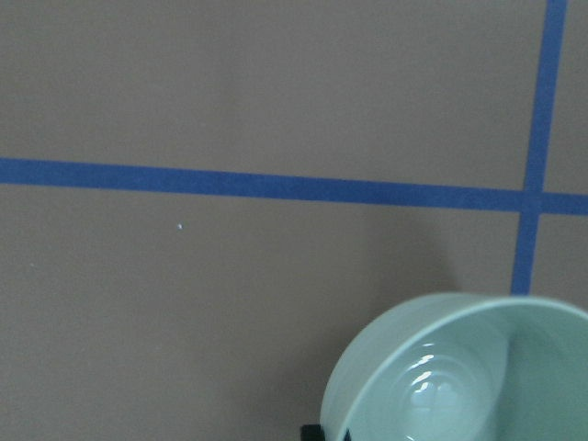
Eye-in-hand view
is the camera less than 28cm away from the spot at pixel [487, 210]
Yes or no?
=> Yes.
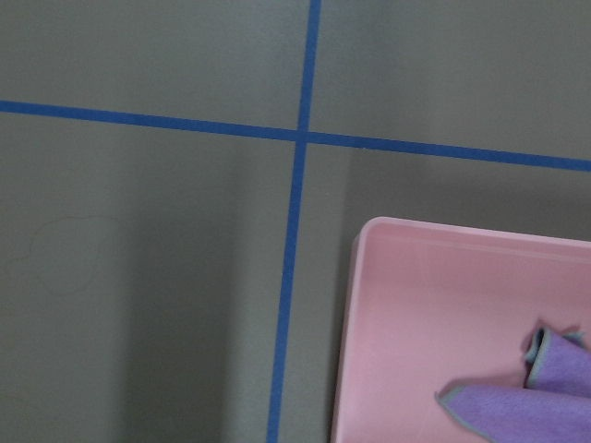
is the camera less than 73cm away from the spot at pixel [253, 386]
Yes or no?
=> Yes.
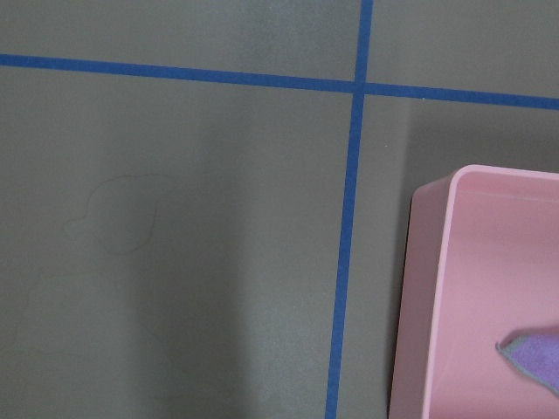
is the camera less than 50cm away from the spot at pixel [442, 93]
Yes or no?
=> Yes.
